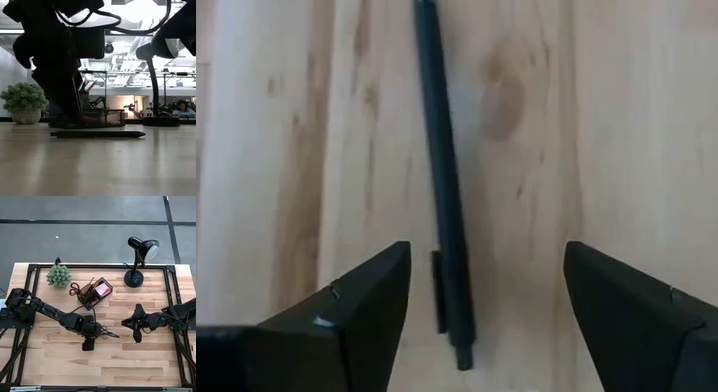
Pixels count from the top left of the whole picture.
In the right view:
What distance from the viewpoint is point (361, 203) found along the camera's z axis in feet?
0.440

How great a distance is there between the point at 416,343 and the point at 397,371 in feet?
0.041

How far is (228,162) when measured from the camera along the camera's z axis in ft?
0.433

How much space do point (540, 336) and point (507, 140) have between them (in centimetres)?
7.7

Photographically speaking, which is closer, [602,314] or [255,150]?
[602,314]

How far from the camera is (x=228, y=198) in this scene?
0.131 m

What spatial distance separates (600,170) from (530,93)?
0.042 m

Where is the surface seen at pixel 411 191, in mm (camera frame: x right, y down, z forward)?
(-18, -2, 135)

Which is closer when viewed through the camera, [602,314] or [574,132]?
[602,314]

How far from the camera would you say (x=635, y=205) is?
14.0 centimetres

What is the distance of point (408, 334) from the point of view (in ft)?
0.434

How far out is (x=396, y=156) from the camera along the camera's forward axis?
136 mm

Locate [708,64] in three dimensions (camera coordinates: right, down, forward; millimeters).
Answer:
(106, -55, 145)

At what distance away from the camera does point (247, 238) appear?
0.131 meters

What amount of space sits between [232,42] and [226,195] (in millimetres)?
59

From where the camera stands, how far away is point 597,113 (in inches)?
5.54

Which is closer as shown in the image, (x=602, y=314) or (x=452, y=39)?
(x=602, y=314)
